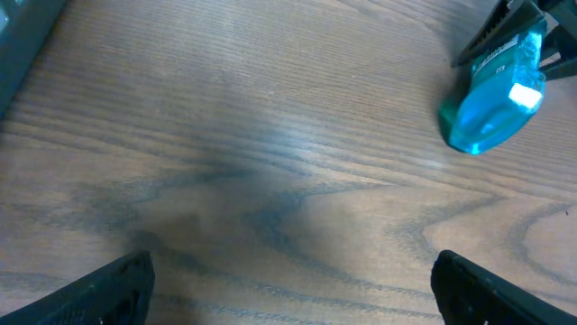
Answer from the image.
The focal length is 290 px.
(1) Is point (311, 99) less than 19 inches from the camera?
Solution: yep
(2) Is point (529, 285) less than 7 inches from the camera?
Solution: nope
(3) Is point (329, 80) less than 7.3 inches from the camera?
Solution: nope
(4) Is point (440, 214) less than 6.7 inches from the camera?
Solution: nope
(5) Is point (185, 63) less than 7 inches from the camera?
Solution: nope
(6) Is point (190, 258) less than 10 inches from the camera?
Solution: yep
